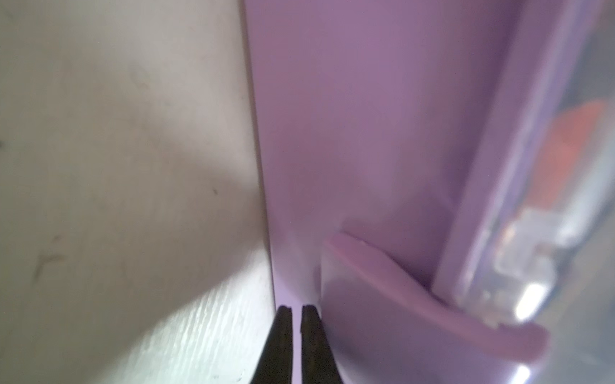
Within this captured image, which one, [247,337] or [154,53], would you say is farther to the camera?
[247,337]

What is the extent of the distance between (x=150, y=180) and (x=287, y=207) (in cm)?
4.5

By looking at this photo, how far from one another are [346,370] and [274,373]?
3.5 centimetres

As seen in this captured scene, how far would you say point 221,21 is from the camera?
2.42 inches

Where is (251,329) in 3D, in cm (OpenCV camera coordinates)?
(-2.7, 6.2, 11.7)

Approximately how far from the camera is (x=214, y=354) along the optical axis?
0.099m

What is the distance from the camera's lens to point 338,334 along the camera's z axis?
8.4 centimetres

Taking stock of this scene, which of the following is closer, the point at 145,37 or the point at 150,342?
the point at 145,37

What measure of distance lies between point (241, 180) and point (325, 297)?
48 millimetres

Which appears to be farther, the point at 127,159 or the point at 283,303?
the point at 283,303

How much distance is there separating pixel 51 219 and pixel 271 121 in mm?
57

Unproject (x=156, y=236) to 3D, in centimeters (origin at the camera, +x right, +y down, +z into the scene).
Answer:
(-4.1, 1.1, 6.5)

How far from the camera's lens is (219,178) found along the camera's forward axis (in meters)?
0.076

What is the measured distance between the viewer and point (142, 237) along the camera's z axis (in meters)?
0.061

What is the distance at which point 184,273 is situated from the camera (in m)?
0.076

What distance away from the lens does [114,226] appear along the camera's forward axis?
5.5 cm

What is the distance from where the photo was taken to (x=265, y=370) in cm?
6.4
